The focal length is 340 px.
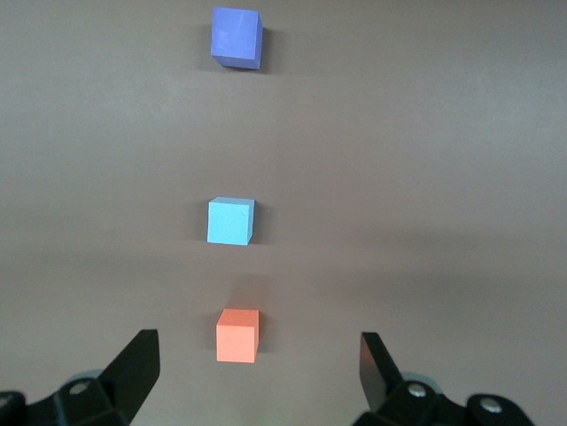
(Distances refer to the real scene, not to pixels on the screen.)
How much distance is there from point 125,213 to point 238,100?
0.857 feet

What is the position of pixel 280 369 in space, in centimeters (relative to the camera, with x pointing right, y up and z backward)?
(-1.0, -27.7, -61.0)

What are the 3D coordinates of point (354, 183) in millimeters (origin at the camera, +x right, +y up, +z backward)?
(109, 49, -542)

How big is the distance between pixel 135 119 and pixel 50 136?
0.141 m

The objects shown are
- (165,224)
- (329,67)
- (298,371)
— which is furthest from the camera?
(298,371)

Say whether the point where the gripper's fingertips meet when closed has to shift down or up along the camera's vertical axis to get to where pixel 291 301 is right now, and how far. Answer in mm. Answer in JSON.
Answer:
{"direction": "down", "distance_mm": 88}

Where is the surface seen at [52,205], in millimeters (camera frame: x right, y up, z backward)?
(-387, 15, -564)

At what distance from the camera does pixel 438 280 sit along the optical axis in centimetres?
56.8

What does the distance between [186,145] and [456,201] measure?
17.20 inches

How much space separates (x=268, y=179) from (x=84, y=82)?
0.321 m

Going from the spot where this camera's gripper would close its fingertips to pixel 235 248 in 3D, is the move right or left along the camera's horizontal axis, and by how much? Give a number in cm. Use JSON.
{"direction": "left", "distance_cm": 7.3}

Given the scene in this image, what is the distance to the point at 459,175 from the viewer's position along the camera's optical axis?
21.05 inches

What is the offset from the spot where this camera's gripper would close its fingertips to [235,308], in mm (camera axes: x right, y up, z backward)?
(-76, -102, -426)

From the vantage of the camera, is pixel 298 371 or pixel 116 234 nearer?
pixel 116 234

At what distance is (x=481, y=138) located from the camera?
1.716 feet

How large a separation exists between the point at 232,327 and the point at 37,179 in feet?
1.308

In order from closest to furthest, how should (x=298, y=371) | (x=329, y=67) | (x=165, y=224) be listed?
(x=329, y=67) → (x=165, y=224) → (x=298, y=371)

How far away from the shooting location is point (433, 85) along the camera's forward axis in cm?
51.1

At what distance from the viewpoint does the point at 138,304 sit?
594mm

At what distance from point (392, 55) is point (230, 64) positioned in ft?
0.780

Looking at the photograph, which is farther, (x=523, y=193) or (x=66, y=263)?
(x=66, y=263)

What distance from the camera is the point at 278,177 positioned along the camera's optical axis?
544 mm

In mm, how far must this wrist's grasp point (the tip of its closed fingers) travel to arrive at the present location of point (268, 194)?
397

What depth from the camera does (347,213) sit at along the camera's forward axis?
552 mm

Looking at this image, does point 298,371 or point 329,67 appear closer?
point 329,67

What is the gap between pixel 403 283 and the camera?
1.874 feet

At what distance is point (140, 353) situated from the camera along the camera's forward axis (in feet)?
0.428
